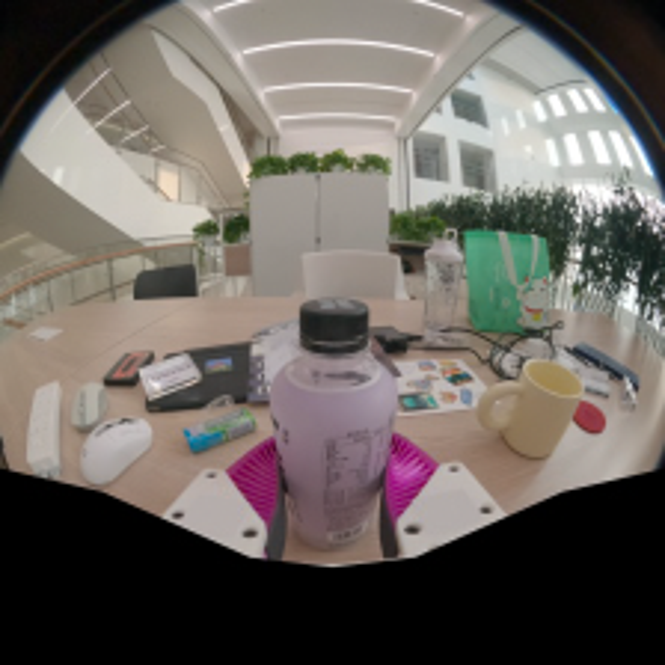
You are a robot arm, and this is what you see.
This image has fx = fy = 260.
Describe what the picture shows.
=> A fisheye view shows a bottle of light purple drink between the gripper's magenta fingers, with a mug, a bag, computer mice and other items on a wooden table in a bright modern building.
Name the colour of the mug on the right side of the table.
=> Pale yellow
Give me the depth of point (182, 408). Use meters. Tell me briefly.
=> Point (182, 408) appears at a camera distance of 0.288 meters.
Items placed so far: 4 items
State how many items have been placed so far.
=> So far, 4 items have been placed.
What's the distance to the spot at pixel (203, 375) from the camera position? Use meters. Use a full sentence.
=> Seen from the camera, the spot at pixel (203, 375) lies at a depth of 0.358 meters.
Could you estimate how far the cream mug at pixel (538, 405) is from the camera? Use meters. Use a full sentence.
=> The z-distance from the camera to the cream mug at pixel (538, 405) is 0.187 meters.
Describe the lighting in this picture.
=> Bright and fairly even
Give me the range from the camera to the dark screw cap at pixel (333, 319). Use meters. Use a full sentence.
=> The estimated depth of the dark screw cap at pixel (333, 319) from the camera is 0.085 meters.
